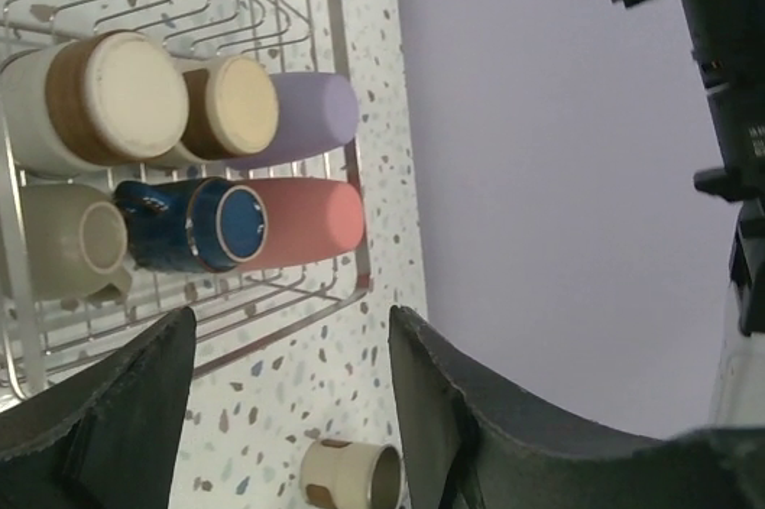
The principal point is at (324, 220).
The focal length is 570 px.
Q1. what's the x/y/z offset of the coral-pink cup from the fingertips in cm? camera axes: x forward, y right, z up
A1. (26.1, 0.0, 2.8)

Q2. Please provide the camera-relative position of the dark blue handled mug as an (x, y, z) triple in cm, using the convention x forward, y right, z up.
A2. (34.8, -8.0, -0.4)

